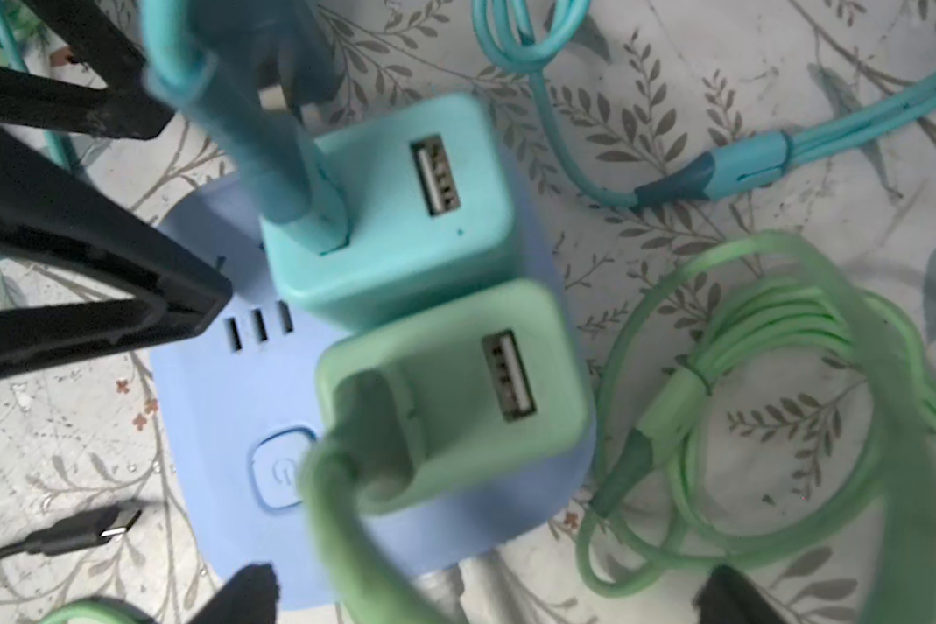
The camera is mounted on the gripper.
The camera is 167 mm above the tabletop.
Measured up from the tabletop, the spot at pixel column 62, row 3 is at 51 mm.
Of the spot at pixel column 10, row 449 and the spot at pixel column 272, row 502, the spot at pixel column 272, row 502 is higher.
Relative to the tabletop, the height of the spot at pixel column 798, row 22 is 0 mm.
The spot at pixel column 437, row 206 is 78 mm above the tabletop.
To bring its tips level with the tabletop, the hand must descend 68 mm.
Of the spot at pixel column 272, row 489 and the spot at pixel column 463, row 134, the spot at pixel column 272, row 489 is lower.
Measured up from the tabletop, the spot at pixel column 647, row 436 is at 20 mm.
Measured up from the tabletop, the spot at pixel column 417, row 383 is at 77 mm.
